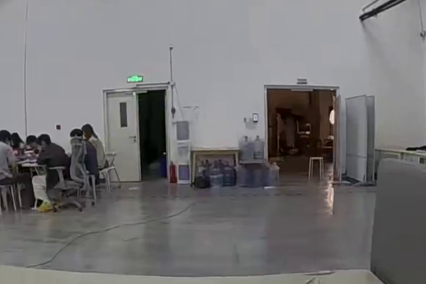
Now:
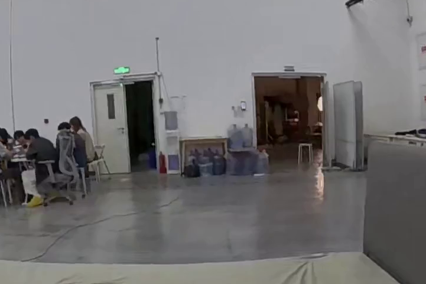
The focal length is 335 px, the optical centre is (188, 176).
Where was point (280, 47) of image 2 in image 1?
[293, 59]
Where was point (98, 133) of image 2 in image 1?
[110, 140]
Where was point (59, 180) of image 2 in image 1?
[70, 186]
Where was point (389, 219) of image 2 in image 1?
[396, 238]
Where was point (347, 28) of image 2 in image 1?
[361, 41]
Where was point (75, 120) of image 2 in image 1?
[87, 128]
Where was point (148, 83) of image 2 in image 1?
[161, 92]
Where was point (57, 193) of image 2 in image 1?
[66, 199]
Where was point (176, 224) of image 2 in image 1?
[185, 235]
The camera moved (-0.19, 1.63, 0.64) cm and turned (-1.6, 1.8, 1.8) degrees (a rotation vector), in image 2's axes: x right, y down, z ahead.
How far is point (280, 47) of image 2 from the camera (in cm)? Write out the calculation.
Same point in image 1: (293, 59)
Lens distortion: too large to triangulate
Estimated depth: about 682.2 cm
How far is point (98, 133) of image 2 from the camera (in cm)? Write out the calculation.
Same point in image 1: (110, 140)
Lens distortion: small
With the camera's turn undone = (110, 140) rotated by (1.6, -1.8, -1.8) degrees = (97, 133)
Shift in x = 97 - 98 = -1 px, too small to triangulate
Estimated depth: about 723.3 cm
